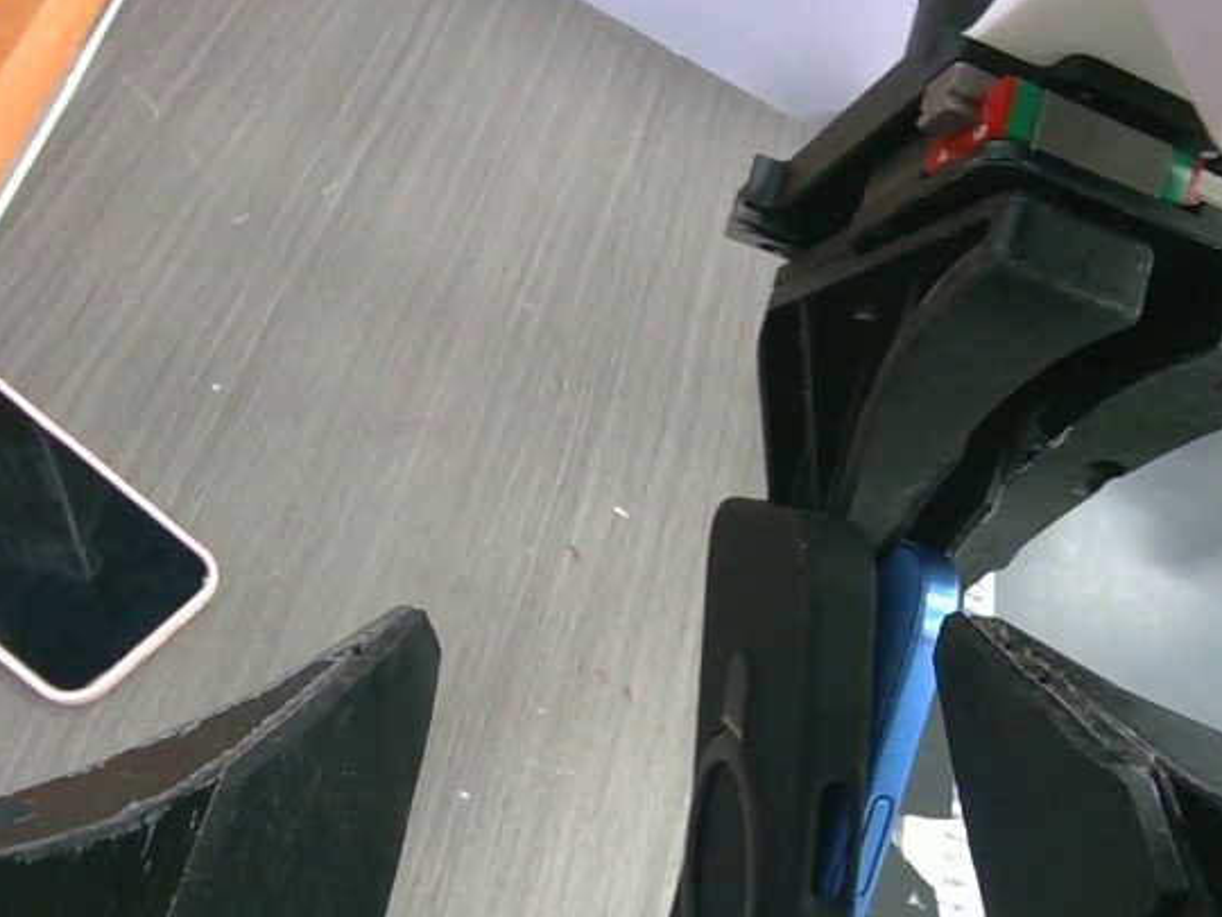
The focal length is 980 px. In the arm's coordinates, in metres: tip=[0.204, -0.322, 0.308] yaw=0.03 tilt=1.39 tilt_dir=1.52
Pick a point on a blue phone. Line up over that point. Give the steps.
Blue phone: pixel (915, 571)
Where the gripper would land: (404, 876)
Error right in the picture ≈ 0.039 m
Error up in the picture ≈ 0.016 m
Picture right, in the arm's axes = (cos(yaw), sin(yaw)) = (cos(0.03), sin(0.03)) = (1.000, 0.030)
Picture up, in the arm's axes = (-sin(yaw), cos(yaw)) = (-0.030, 1.000)
Move = error right · picture right + error up · picture up = 0.039 · (1.000, 0.030) + 0.016 · (-0.030, 1.000) = (0.039, 0.017) m
New position = tip + move = (0.204, -0.322) + (0.039, 0.017) = (0.243, -0.305) m
Distance to move = √(0.039² + 0.017²) = 0.043 m
Lined up already (within 0.02 m)? 0.043 ≥ 0.02, so no
